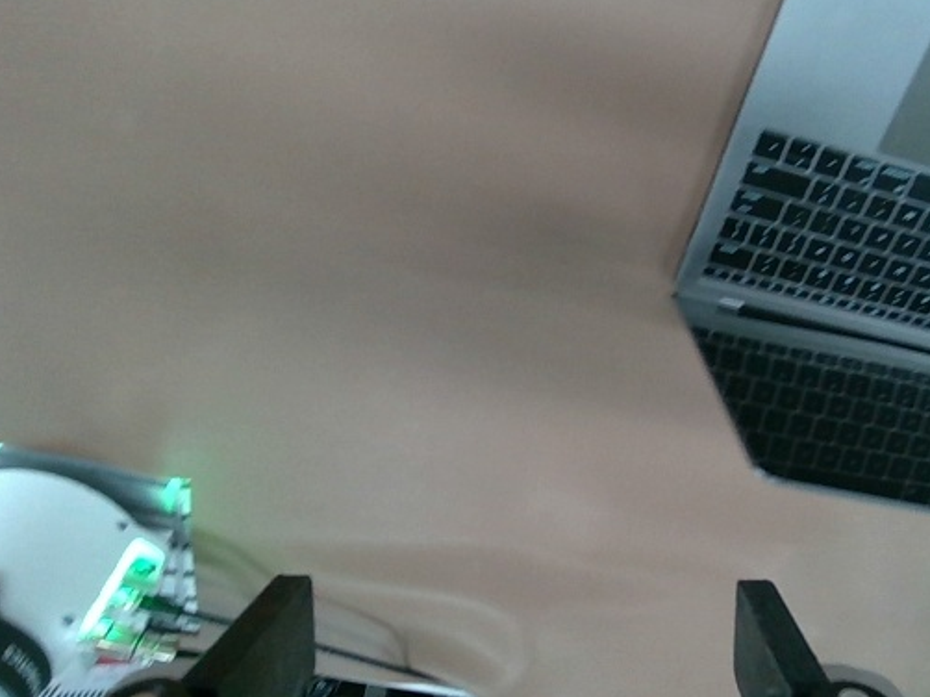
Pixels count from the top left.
Query: How should the TCP move, along its own three axes, to reach the laptop (cm)?
Result: right: 23.2, then up: 9.4, then forward: 29.4
